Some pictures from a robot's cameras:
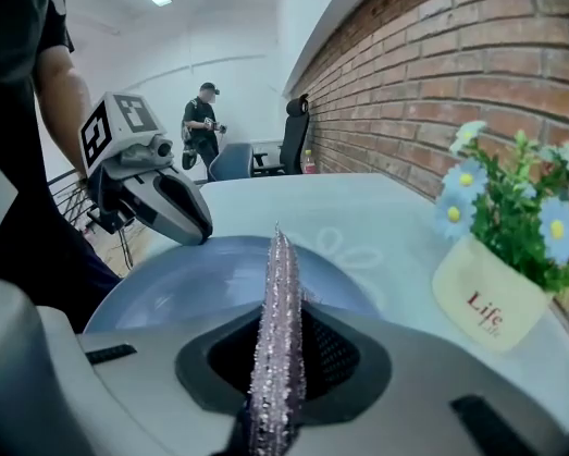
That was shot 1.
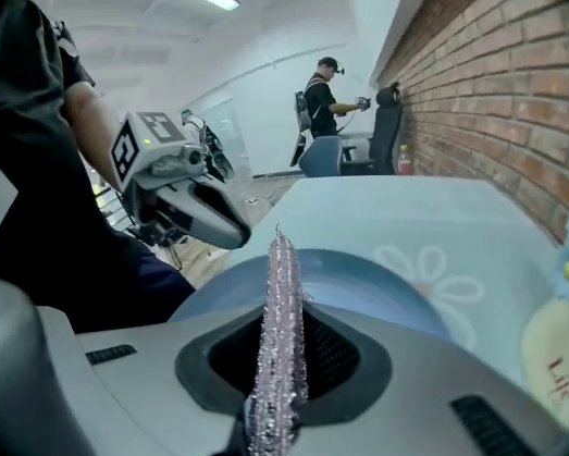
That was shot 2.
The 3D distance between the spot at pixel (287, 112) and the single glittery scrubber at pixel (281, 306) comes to 313.3 cm.
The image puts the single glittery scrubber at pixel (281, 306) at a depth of 7.6 cm.
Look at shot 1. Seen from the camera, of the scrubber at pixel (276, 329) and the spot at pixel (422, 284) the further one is the spot at pixel (422, 284).
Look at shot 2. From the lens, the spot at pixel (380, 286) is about 14.6 cm away.
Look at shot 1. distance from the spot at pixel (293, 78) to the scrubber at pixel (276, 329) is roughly 205.5 cm
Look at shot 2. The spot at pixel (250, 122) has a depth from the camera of 282.5 cm.
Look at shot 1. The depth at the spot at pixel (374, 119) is 48.1 cm.
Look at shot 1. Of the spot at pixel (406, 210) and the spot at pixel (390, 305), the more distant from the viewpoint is the spot at pixel (406, 210).
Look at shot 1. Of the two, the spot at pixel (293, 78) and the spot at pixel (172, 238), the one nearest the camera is the spot at pixel (172, 238).
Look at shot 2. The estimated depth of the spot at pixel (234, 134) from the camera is 308.1 cm.
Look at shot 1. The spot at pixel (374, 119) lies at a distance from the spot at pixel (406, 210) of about 41.2 cm.
